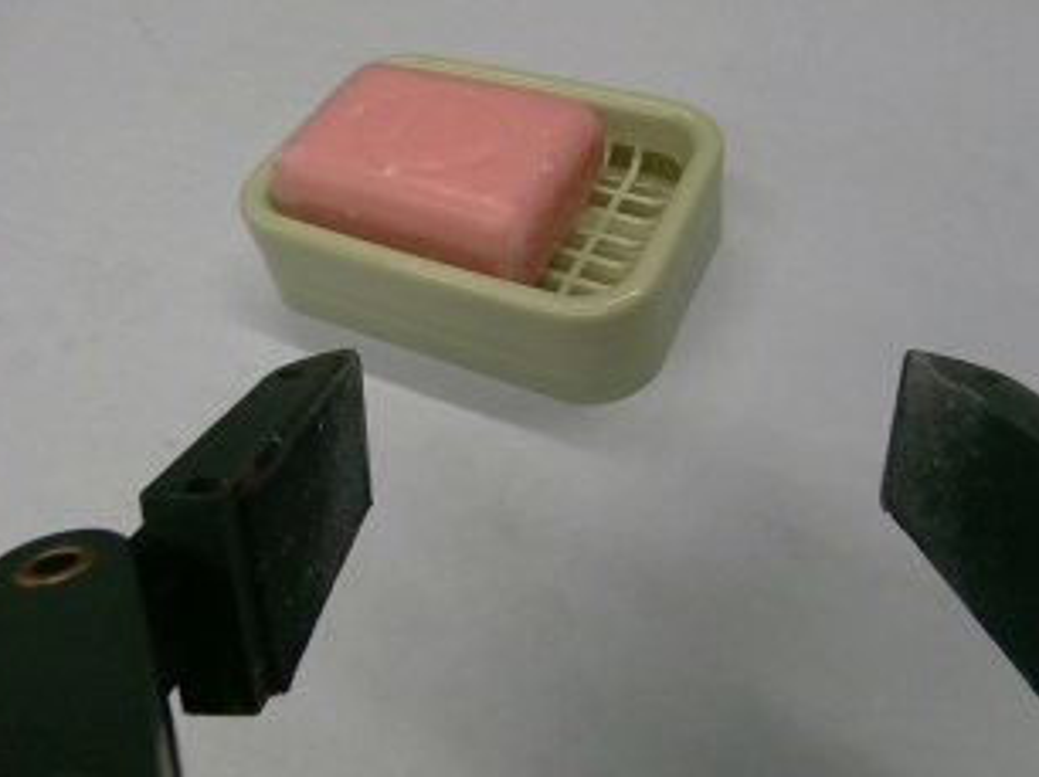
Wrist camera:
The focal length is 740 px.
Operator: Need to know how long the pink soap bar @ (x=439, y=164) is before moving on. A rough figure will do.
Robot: Maybe 8 cm.
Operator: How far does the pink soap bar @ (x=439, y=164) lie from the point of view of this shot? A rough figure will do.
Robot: That's 18 cm.
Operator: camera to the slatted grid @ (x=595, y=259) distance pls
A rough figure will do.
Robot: Roughly 20 cm.
